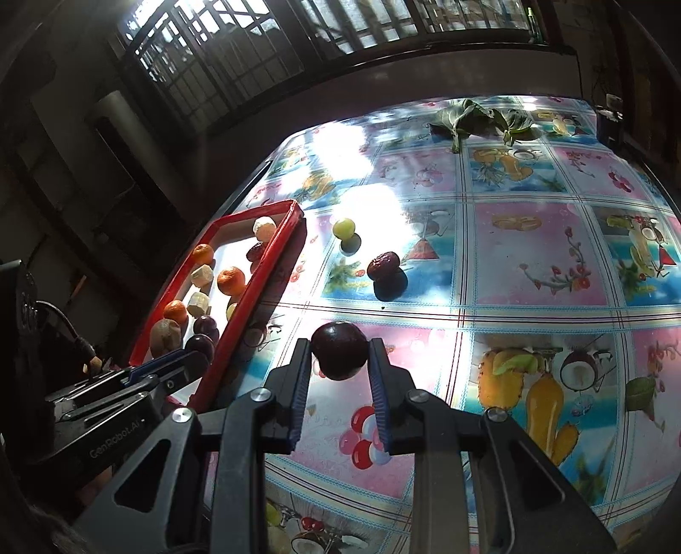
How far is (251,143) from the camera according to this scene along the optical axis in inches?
57.21

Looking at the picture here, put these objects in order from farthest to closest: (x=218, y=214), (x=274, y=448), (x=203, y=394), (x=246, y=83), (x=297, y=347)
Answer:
(x=246, y=83), (x=218, y=214), (x=203, y=394), (x=297, y=347), (x=274, y=448)

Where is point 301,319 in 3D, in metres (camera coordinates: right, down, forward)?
(-0.035, 0.037, 0.245)

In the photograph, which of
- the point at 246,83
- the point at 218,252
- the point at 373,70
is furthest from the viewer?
the point at 246,83

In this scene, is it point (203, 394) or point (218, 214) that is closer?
point (203, 394)

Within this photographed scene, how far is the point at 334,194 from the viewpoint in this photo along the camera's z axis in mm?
368

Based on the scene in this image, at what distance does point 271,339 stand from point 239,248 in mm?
195

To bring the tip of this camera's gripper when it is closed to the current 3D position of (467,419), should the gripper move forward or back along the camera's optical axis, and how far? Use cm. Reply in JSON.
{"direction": "back", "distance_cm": 6.2}

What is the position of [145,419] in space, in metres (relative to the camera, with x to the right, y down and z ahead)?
(-0.087, 0.063, 0.082)

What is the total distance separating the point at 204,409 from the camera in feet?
0.672

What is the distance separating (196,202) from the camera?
5.876 ft

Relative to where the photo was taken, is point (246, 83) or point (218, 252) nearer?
point (218, 252)

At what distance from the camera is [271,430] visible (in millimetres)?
66

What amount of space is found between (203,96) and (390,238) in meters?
2.044

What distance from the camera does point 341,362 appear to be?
112 mm

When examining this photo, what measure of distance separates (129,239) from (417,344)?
72.83 inches

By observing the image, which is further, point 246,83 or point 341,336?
point 246,83

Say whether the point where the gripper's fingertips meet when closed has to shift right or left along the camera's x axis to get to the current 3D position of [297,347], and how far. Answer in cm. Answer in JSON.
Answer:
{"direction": "left", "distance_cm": 1.9}

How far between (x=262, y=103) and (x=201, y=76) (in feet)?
2.121

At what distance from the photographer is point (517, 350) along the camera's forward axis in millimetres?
145

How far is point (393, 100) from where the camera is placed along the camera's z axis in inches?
41.10

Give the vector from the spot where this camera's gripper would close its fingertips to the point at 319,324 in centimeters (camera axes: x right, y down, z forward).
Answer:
(-1.7, 0.2, 10.4)

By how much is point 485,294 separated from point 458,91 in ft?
4.051

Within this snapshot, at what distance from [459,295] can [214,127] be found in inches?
76.02

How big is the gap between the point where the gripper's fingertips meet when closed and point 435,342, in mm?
86

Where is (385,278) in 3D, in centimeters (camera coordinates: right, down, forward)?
(4.3, -0.2, 23.5)

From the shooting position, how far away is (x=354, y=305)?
23.1 centimetres
